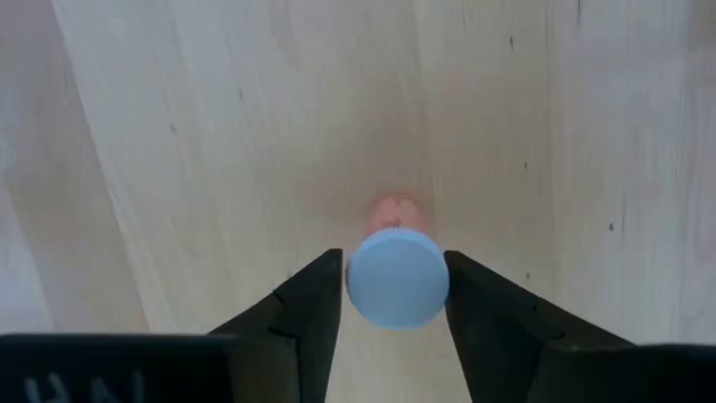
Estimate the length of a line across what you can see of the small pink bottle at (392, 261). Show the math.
Real span ≈ 2.4 cm
Edges: (349, 261), (444, 261)
Apparent span = 444 - 349 = 95 px
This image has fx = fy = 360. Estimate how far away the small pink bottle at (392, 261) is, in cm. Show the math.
Depth = focal length * real span / apparent span = 360 * 2.4 / 95 = 9.1 cm
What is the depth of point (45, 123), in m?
0.15
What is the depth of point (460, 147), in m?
0.14
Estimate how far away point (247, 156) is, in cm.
15.0
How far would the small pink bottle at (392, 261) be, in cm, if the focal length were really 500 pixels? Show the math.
Depth = focal length * real span / apparent span = 500 * 2.4 / 95 = 12.6 cm
